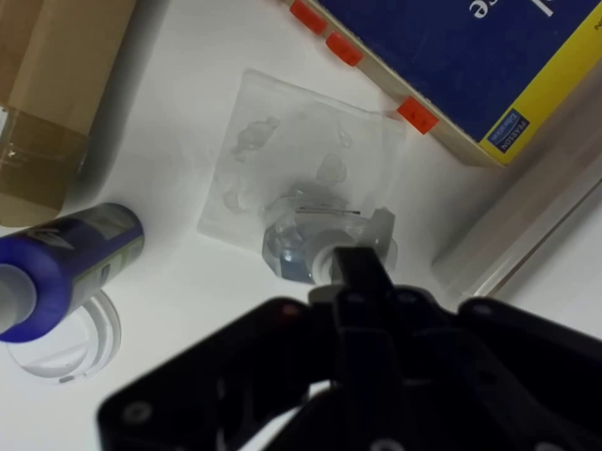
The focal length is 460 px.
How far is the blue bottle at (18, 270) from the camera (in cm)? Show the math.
Actual size ≈ 4.8 cm
Edges: (6, 235), (40, 336)
Apparent size = √((40 - 6)² + (336 - 235)²) = 107 px
Depth = focal length · actual size / apparent size = 460 · 4.8 / 107 = 20.6 cm
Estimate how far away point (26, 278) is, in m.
0.199
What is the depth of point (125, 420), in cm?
8.3
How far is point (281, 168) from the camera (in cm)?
32.9
